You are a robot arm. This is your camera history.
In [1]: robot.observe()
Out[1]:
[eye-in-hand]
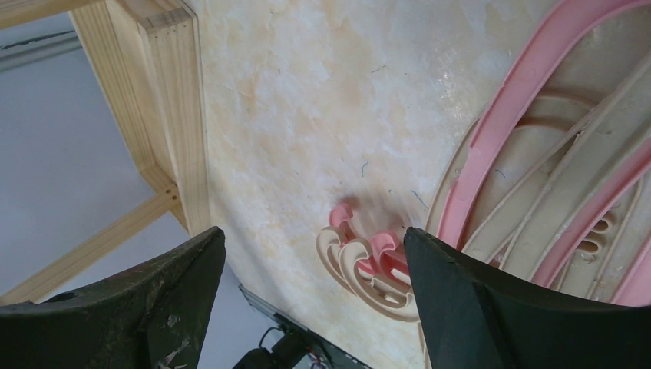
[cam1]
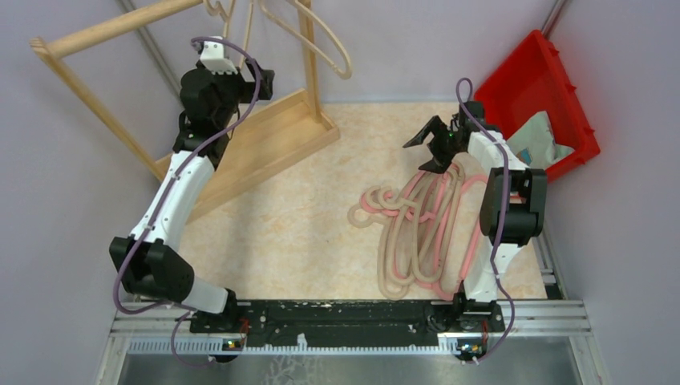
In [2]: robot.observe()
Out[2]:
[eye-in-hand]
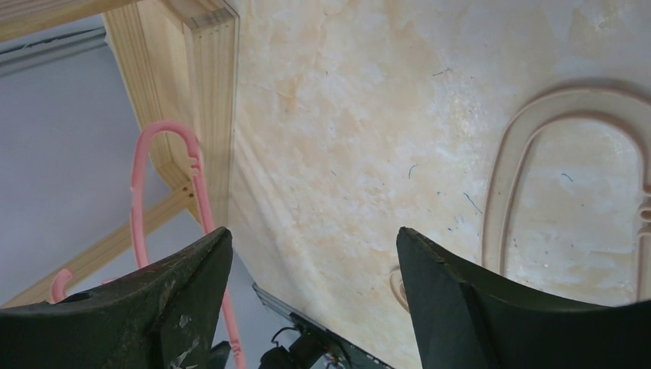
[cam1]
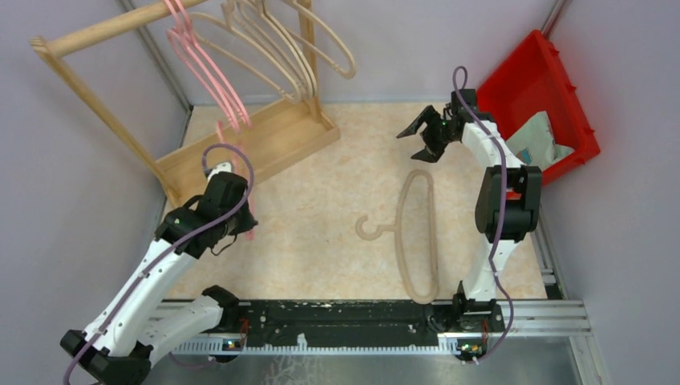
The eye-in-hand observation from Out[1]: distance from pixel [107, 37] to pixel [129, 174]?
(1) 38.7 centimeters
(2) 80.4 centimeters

1

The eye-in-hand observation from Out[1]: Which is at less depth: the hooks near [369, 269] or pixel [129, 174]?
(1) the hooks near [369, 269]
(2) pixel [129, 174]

1

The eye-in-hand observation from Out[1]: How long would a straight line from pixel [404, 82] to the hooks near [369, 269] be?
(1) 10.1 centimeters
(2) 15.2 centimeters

2

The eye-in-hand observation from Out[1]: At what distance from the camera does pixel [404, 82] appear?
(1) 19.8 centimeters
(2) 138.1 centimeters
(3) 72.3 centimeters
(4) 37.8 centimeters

1

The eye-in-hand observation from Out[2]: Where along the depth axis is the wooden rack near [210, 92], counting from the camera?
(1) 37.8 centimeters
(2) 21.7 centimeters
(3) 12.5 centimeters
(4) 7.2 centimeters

1

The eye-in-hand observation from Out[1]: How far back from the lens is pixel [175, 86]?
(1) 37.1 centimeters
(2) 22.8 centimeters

1

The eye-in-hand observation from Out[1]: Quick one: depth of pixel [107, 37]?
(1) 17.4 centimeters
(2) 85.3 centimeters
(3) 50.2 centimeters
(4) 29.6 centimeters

3

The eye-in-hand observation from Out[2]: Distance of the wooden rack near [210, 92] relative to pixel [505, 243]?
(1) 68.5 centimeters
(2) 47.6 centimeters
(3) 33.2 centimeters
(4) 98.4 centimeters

3

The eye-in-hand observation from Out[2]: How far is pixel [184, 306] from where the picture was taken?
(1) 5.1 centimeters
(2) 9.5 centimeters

2

